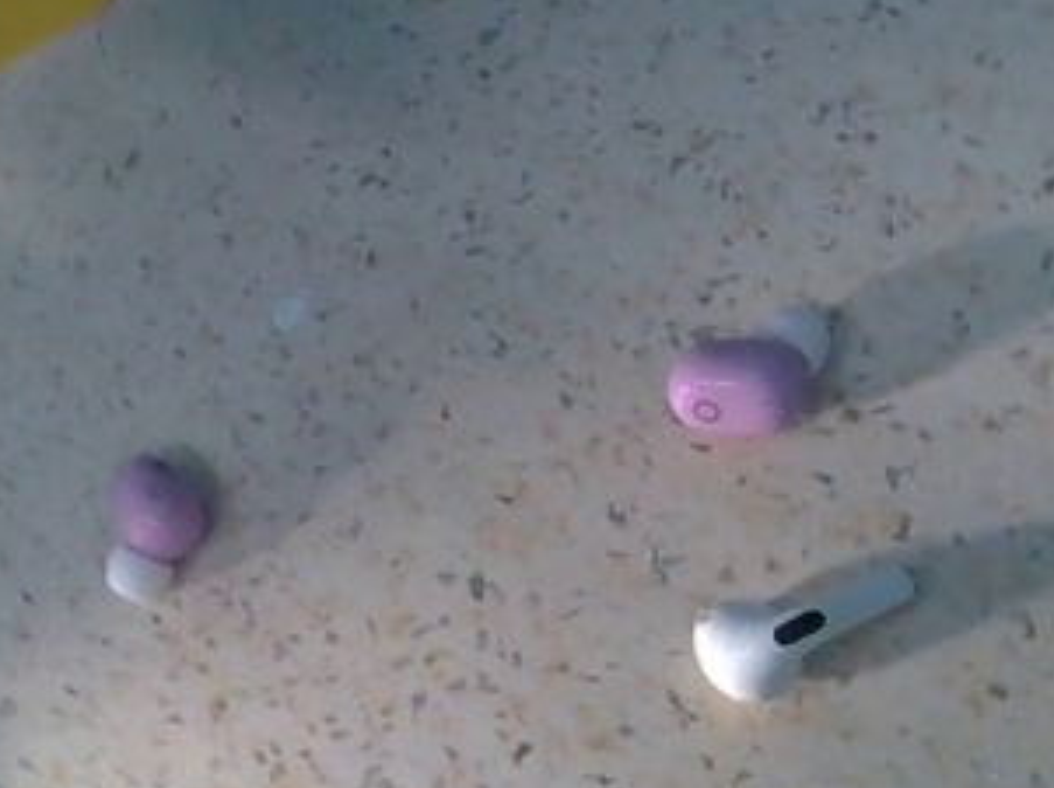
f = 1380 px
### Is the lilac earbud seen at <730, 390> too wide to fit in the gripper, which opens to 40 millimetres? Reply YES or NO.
NO

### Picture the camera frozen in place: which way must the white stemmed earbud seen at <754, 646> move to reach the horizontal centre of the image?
left

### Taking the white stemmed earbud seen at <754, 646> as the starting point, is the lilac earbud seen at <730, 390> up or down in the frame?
up

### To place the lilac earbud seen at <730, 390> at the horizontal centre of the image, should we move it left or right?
left

